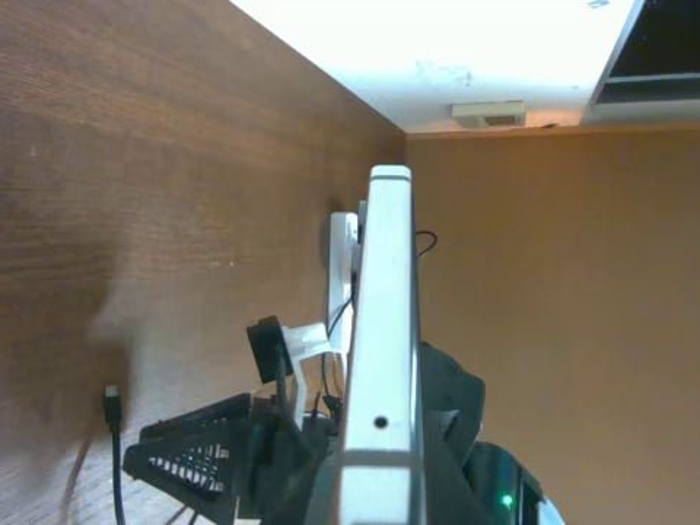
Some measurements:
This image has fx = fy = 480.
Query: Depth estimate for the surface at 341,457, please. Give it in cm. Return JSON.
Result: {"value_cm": 7.1}
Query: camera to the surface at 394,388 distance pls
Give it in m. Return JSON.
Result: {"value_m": 0.084}
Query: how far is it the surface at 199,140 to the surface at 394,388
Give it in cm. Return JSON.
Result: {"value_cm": 39.1}
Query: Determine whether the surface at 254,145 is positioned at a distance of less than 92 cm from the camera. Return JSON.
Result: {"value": true}
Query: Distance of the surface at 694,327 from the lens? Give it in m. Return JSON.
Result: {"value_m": 0.833}
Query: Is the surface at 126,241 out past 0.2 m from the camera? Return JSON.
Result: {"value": true}
